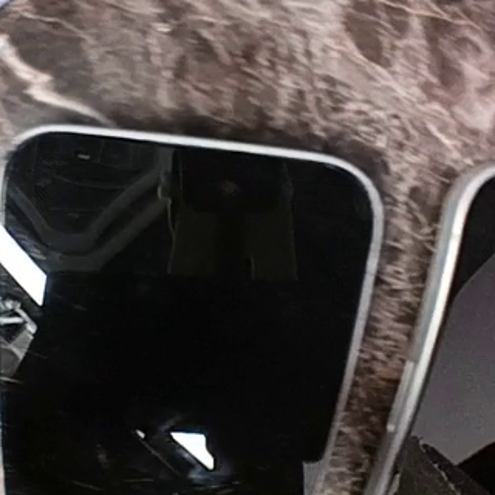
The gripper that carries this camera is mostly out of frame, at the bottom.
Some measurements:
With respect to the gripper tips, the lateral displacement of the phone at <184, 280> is 0.002 m left.
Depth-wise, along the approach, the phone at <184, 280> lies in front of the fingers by 0.024 m.
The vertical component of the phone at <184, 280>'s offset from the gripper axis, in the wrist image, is 0.032 m up.
